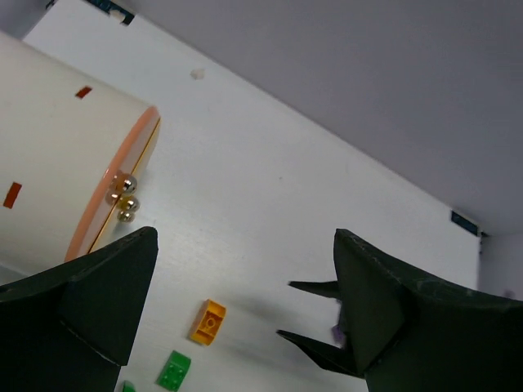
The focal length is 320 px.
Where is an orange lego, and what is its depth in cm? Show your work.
Pixel: (211, 314)
Opposite edges: (198, 341), (217, 303)
Size in the image = √((217 − 198)² + (341 − 303)²) = 42 px
True size ≈ 6.4 cm
Distance = focal length × true size / size in the image = 320 × 6.4 / 42 = 48.8 cm
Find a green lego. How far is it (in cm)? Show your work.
Pixel: (175, 371)
Opposite edges: (164, 367), (184, 376)
Size in the image = √((184 − 164)² + (376 − 367)²) = 22 px
True size ≈ 3.3 cm
Distance = focal length × true size / size in the image = 320 × 3.3 / 22 = 48.0 cm
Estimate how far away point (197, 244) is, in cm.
55.3
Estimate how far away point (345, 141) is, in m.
0.74
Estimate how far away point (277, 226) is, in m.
0.62
